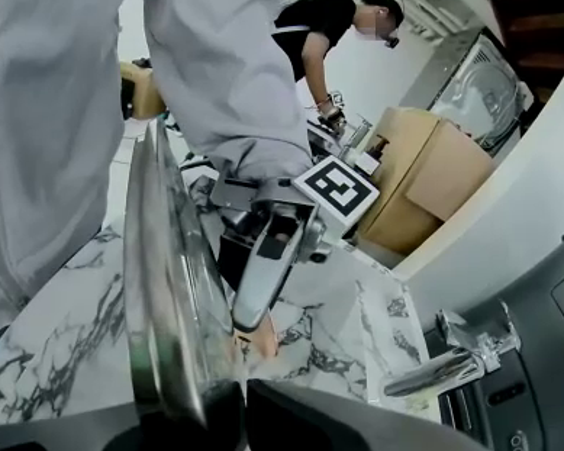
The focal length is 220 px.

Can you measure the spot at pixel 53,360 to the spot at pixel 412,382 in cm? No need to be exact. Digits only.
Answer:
36
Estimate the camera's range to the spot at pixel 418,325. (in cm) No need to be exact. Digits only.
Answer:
33
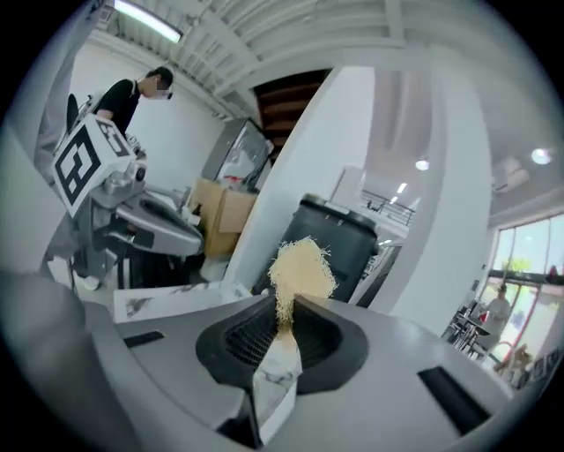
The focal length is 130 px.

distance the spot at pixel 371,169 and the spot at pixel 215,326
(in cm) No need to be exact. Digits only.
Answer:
569
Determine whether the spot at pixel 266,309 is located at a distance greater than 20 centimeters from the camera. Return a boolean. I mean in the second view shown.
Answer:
False
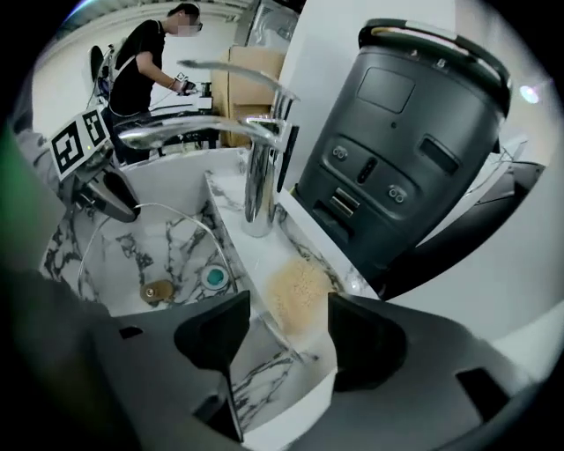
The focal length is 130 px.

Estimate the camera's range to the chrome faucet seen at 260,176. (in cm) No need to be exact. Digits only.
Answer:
13
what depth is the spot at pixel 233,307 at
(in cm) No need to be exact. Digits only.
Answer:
7
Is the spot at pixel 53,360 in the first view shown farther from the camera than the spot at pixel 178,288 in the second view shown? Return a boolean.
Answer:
False
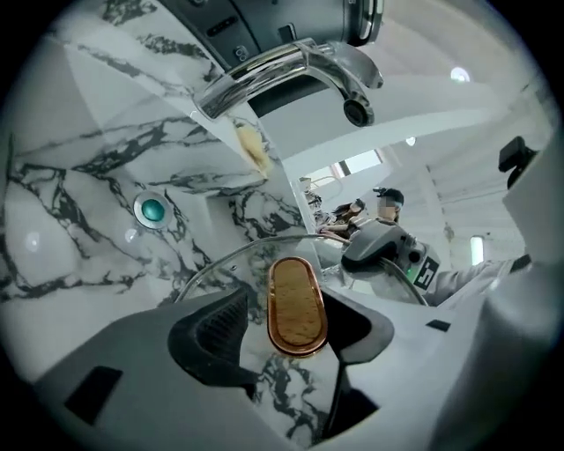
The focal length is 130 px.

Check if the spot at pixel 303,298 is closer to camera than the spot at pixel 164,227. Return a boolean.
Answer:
True
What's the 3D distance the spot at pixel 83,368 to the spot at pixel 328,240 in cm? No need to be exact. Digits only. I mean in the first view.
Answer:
29
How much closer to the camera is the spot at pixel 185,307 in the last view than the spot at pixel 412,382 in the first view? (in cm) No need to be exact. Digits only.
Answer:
15
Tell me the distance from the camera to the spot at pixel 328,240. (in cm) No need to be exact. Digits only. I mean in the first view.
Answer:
24
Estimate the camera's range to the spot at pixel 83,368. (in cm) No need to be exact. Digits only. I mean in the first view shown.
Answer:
13
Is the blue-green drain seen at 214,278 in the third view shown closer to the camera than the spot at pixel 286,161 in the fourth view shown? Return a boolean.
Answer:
True
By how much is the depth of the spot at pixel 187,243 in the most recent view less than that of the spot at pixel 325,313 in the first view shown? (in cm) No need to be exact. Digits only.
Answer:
23
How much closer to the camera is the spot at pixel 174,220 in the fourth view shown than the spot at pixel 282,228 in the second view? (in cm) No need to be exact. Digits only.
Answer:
99
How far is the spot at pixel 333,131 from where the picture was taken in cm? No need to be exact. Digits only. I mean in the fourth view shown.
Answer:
39
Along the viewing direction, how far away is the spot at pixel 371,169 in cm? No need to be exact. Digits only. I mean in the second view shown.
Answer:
417
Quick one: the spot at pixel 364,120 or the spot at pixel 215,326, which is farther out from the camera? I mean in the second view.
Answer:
spot at pixel 364,120
